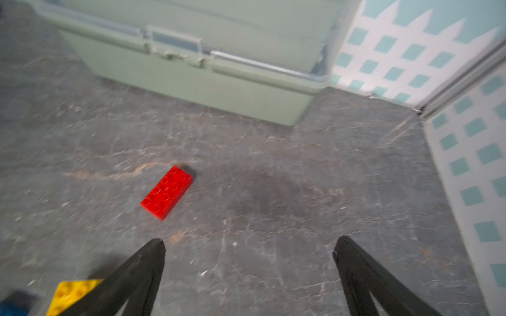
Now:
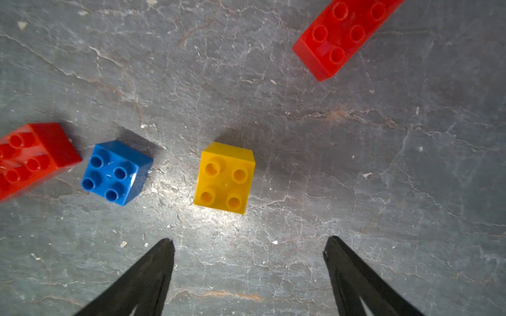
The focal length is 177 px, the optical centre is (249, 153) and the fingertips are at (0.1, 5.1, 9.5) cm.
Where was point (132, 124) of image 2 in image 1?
[23, 282]
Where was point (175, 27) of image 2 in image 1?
[76, 213]
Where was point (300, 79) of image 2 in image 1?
[151, 222]
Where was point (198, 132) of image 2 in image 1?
[76, 274]
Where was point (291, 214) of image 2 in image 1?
out of view
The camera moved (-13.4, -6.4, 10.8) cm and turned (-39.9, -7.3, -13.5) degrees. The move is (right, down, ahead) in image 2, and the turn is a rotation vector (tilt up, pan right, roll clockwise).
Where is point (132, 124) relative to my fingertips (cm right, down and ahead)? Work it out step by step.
Same point in image 1: (23, 282)
Lens distortion: small
Corrected for the turn = (23, 282) rotated by (39.9, 7.3, 13.5) degrees = (88, 97)
Parallax in x = 88 − 132 = -44 px
Pixels from centre = 88 − 249 = -161 px
Depth = (focal length × move right − pixels from centre × move ahead) / parallax = (177 × (-13.4) − (-161) × 10.8) / (-44) = (-2371.8 − (-1738.8)) / (-44) = -633 / (-44) = 14.4 cm
Right of the camera ≈ -9.6 cm
Down from the camera ≈ -2.2 cm
Offset = (right, down, depth) − fingertips = (-9.6, -2.2, 14.4) − (0.1, 5.1, 9.5) = (-9.7, -7.3, 4.9) cm
Is that point where the fingertips would close? no
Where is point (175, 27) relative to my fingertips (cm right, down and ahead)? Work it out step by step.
Same point in image 1: (76, 213)
Lens distortion: small
Corrected for the turn = (76, 213) rotated by (39.9, 7.3, 13.5) degrees = (108, 45)
Parallax in x = 108 − 175 = -67 px
Pixels from centre = 108 − 249 = -141 px
Depth = (focal length × move right − pixels from centre × move ahead) / parallax = (177 × (-13.4) − (-141) × 10.8) / (-67) = (-2371.8 − (-1522.8)) / (-67) = -849 / (-67) = 12.7 cm
Right of the camera ≈ -5.3 cm
Down from the camera ≈ -8.4 cm
Offset = (right, down, depth) − fingertips = (-5.3, -8.4, 12.7) − (0.1, 5.1, 9.5) = (-5.4, -13.5, 3.2) cm
Is that point where the fingertips would close? no
